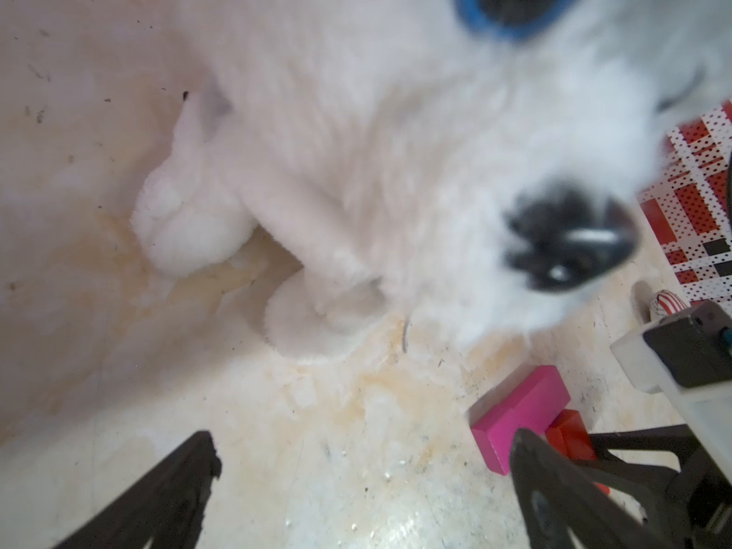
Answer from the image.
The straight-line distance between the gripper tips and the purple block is 0.19m.
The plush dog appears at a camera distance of 0.04m.
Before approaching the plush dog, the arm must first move 0.01m right and 0.08m up.
